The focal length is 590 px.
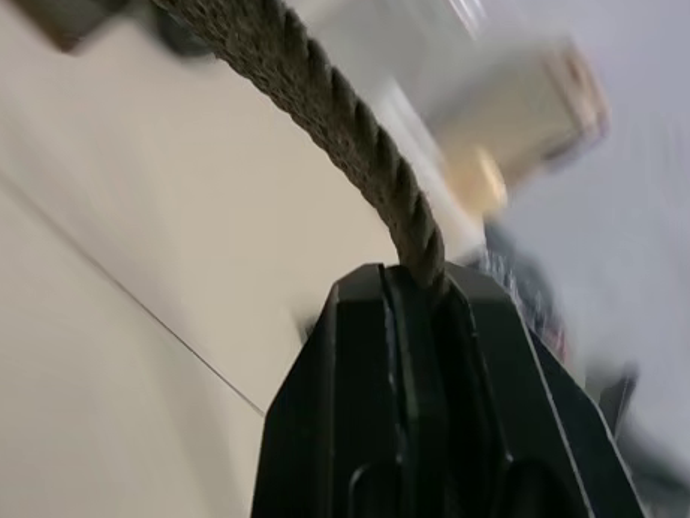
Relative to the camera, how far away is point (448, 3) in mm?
478

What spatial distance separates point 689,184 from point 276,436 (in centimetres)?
66.3

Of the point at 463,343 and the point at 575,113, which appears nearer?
the point at 463,343

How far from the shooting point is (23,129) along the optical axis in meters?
0.217

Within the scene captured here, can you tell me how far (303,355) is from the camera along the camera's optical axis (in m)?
0.071

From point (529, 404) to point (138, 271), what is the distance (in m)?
0.197

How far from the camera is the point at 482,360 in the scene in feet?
0.207

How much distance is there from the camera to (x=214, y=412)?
0.226 meters

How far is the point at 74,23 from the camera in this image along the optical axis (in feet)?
0.880

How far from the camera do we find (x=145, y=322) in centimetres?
22.1

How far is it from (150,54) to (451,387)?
29.1 centimetres

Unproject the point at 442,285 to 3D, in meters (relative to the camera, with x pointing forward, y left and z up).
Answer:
(0.076, -0.012, -0.003)

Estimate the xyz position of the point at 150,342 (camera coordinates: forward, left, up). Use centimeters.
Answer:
(21.8, 7.1, -3.0)

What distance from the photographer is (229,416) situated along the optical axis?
9.10 inches

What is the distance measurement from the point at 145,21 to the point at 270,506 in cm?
31.4

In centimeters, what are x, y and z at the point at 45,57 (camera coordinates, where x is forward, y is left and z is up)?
(24.5, 12.0, 8.1)

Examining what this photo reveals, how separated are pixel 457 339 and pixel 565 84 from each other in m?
0.502

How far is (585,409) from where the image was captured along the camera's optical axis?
6.4 centimetres
